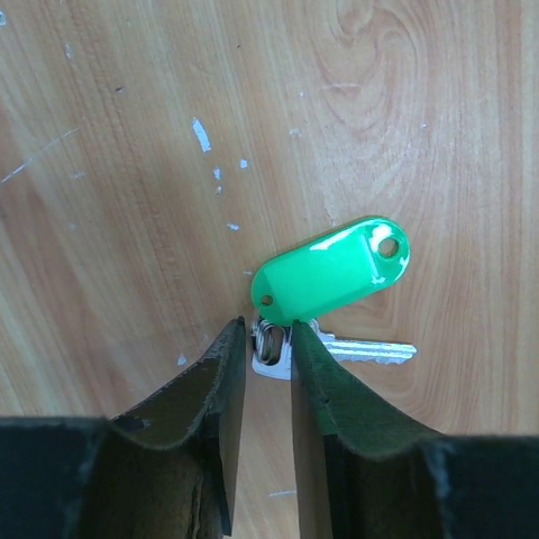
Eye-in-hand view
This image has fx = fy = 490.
Does a 0.39 in opening suffice to grasp the green key across its width? Return JSON.
=> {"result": false}
What is the longest measurement of the green key (inches)? Return JSON.
=> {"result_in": 1.9}
Please tell me the depth of the green key as seen from the camera. (in inches) Return JSON.
=> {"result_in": 5.6}
